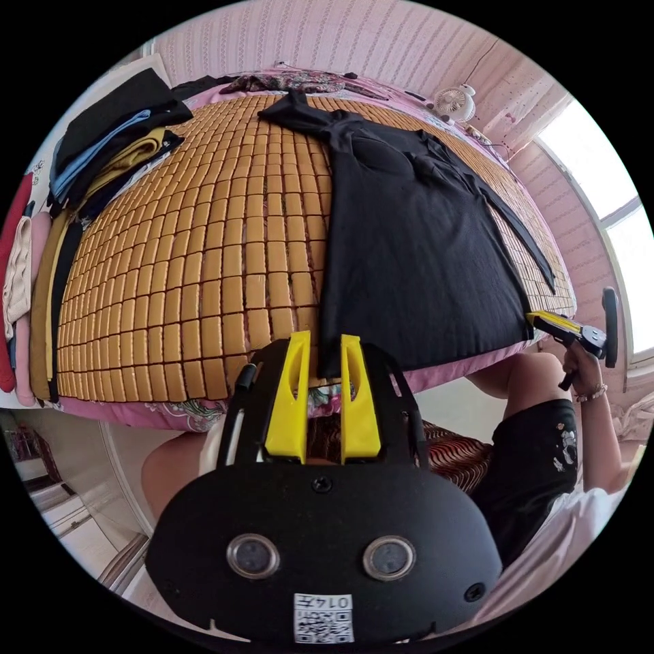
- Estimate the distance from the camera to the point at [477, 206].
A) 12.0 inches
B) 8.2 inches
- A
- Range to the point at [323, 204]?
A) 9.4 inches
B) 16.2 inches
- A
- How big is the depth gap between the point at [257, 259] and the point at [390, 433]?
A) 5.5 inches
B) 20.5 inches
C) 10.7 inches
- A
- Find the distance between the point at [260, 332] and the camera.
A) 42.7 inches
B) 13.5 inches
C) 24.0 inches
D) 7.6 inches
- D
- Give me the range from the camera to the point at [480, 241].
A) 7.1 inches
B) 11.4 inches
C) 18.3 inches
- B
